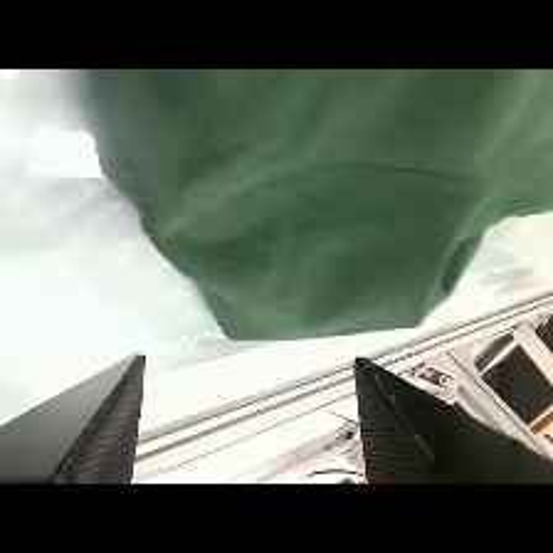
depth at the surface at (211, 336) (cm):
25.9
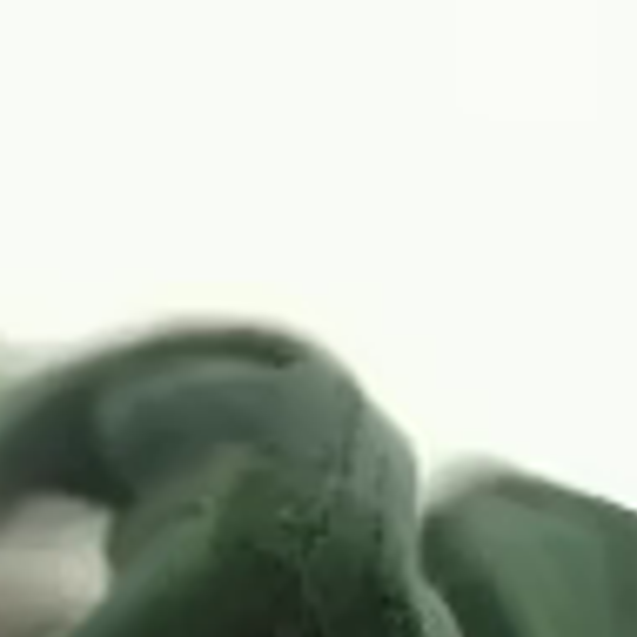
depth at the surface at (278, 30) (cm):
61.8
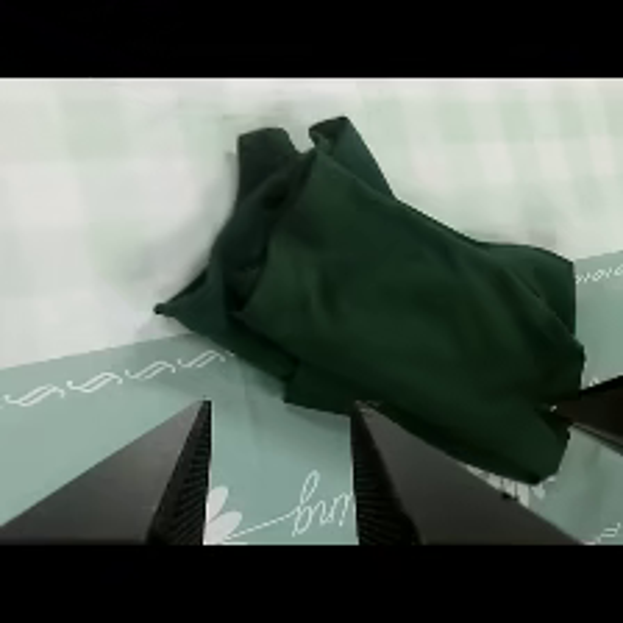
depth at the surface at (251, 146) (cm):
46.0
